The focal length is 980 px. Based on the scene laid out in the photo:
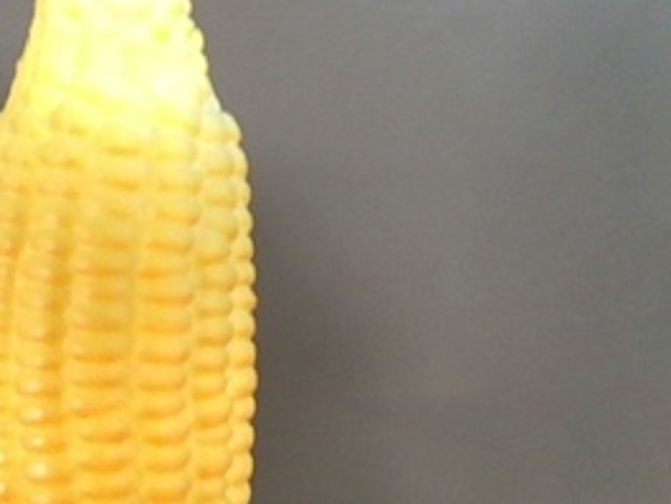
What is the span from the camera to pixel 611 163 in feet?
1.11

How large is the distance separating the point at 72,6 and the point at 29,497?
6.8 cm

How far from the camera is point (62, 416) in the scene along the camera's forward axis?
12.9cm

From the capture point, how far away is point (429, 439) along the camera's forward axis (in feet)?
1.18

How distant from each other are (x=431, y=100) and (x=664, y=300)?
103 millimetres

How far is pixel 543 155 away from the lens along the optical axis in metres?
0.34

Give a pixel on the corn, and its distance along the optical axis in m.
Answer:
[107, 338], 0.129 m

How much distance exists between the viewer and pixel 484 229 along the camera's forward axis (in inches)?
13.56

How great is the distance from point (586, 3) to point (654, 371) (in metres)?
0.12

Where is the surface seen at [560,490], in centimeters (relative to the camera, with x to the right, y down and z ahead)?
(7.8, 8.4, 36.4)

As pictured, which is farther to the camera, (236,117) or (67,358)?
(236,117)

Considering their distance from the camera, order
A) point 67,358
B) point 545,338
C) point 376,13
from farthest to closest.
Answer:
point 545,338, point 376,13, point 67,358

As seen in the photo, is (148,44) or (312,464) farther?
(312,464)

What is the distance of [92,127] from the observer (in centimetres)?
12.7

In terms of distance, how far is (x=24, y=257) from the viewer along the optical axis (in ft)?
0.42

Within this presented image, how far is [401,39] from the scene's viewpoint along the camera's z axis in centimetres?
33.1

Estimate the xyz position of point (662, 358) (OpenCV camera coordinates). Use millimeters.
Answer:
(108, 36, 353)

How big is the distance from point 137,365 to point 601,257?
0.802ft
